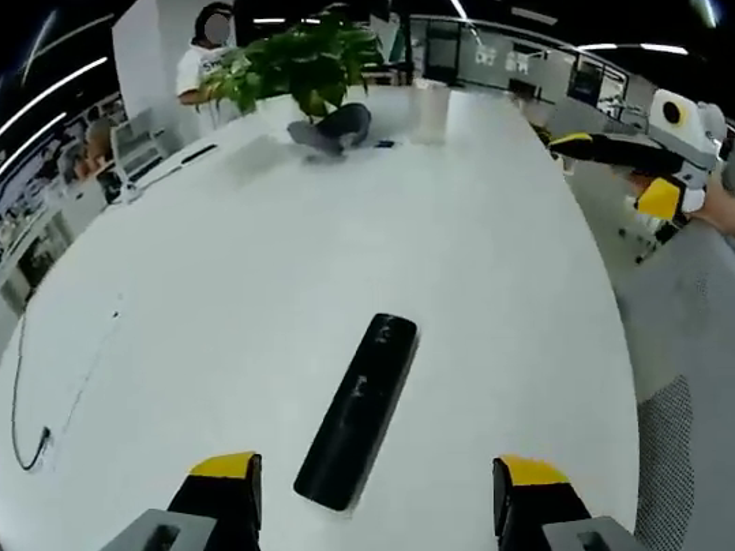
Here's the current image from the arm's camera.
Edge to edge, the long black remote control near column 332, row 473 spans 4.0 cm.
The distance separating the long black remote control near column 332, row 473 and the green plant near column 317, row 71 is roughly 60.8 cm.
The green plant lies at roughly 39.3 cm from the camera.
